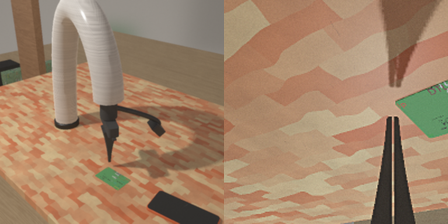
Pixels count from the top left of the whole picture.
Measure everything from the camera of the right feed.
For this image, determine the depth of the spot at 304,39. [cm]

13.3 cm

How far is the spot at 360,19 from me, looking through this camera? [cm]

11.5 cm

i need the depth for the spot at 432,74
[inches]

5.2 in

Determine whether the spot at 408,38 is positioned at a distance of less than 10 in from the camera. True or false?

true

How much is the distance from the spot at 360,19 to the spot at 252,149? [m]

0.175 m

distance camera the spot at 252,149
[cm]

24.8 cm

